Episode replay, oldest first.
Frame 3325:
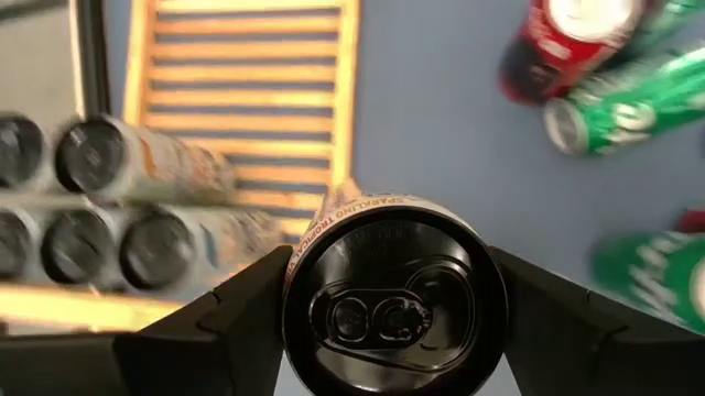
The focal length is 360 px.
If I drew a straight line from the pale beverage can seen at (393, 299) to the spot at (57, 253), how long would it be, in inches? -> 10.5
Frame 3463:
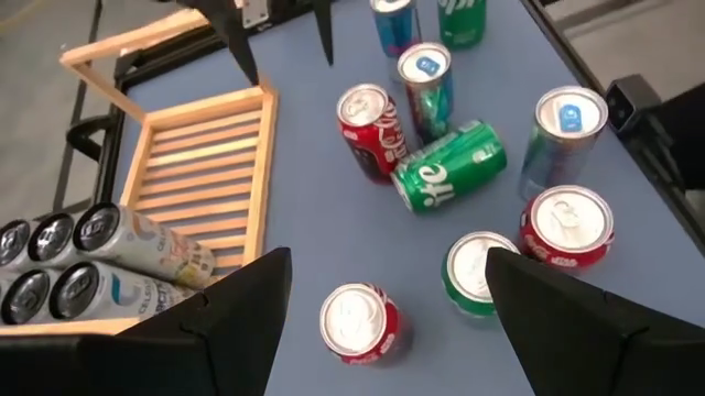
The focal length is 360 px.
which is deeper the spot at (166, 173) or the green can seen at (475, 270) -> spot at (166, 173)
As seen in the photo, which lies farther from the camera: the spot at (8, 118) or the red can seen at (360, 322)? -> spot at (8, 118)
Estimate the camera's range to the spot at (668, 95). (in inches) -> 45.7
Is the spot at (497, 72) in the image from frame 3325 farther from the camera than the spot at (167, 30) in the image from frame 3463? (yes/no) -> No
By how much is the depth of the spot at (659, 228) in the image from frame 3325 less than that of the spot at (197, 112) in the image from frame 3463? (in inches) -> 10.2
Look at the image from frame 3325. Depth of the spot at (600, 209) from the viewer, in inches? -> 13.3
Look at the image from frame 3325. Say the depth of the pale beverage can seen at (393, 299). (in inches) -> 3.4
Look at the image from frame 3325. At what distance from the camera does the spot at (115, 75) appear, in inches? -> 16.6
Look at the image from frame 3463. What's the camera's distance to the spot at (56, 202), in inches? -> 70.4
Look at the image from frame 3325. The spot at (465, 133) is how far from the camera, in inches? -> 14.3
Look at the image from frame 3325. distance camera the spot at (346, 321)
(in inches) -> 3.4
